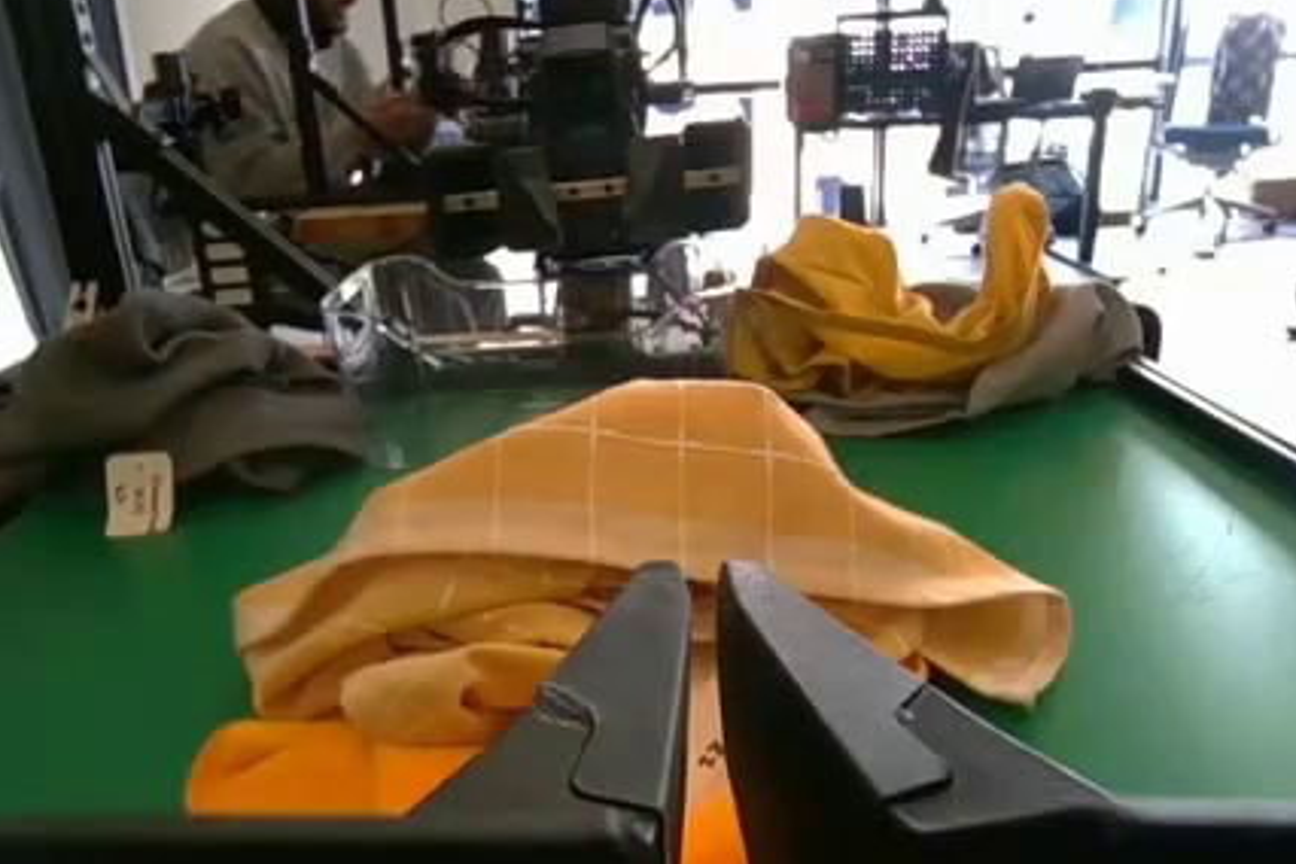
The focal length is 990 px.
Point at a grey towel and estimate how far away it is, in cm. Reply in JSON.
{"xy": [174, 378], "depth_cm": 60.2}
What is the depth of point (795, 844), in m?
0.08
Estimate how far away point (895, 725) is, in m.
0.07
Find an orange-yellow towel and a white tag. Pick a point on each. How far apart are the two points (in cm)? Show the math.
Orange-yellow towel: at (844, 333), depth ~ 67.1 cm
White tag: at (138, 476), depth ~ 58.7 cm
Difference across the image ~ 44.8 cm
Depth difference = 67.1 - 58.7 = 8.4 cm
Distance = sqrt(difference across the image**2 + depth difference**2) = sqrt(44.8**2 + 8.4**2) = 45.6 cm
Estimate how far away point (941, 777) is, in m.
0.06
